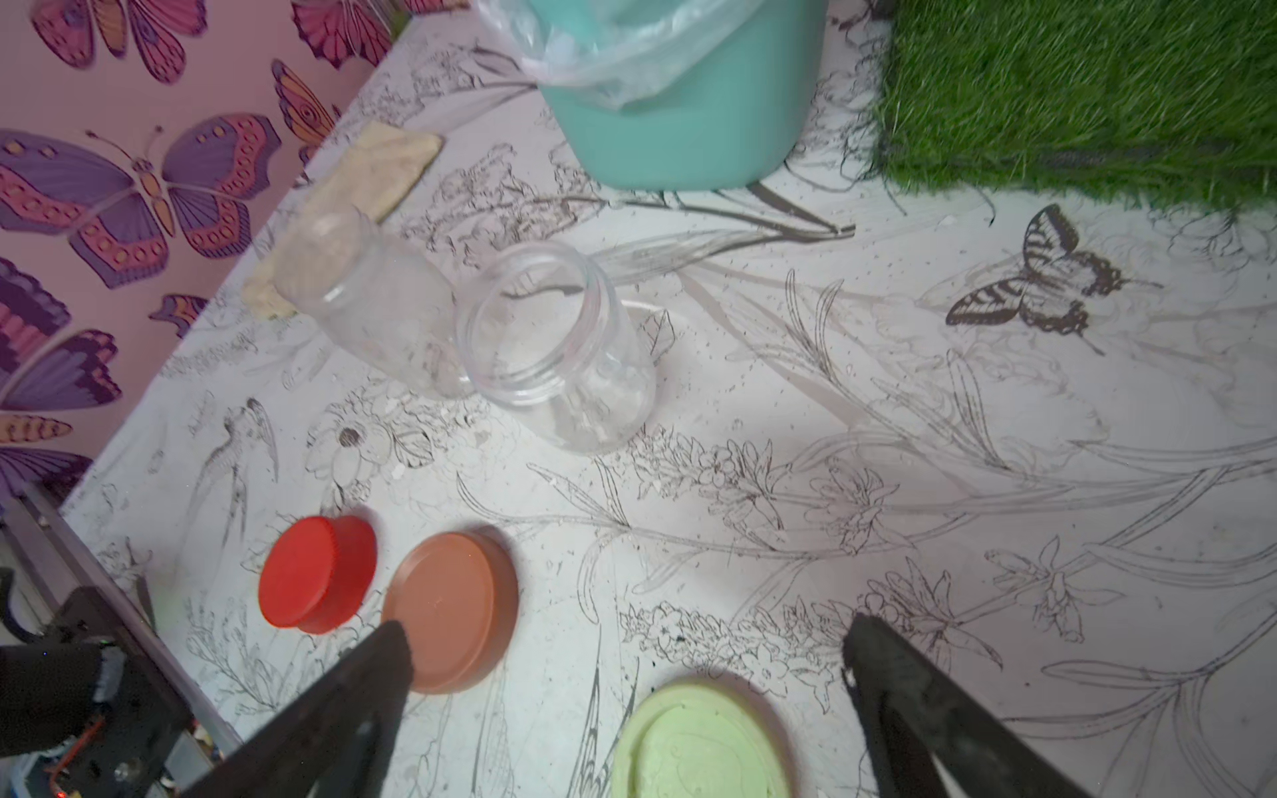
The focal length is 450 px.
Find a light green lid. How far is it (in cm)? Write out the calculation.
Position in the image: (694, 749)
Endpoints: (620, 740), (770, 740)
Size in pixels = 770 - 620 = 150 px
Physical size: about 6.9 cm
Distance from the camera = focal length * physical size / size in pixels = 450 * 6.9 / 150 = 20.7 cm
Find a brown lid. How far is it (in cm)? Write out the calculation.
Position in the image: (454, 586)
Endpoints: (426, 540), (483, 676)
Size in pixels = sqrt((483 - 426)^2 + (676 - 540)^2) = 147 px
Physical size: about 8.2 cm
Distance from the camera = focal length * physical size / size in pixels = 450 * 8.2 / 147 = 25.1 cm
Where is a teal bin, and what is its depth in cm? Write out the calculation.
Position in the image: (711, 134)
Endpoints: (579, 160), (818, 68)
Size in pixels = sqrt((818 - 579)^2 + (160 - 68)^2) = 256 px
Physical size: about 17.2 cm
Distance from the camera = focal length * physical size / size in pixels = 450 * 17.2 / 256 = 30.2 cm
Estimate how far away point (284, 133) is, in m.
0.612
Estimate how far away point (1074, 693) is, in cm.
18.0
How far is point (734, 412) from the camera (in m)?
0.269
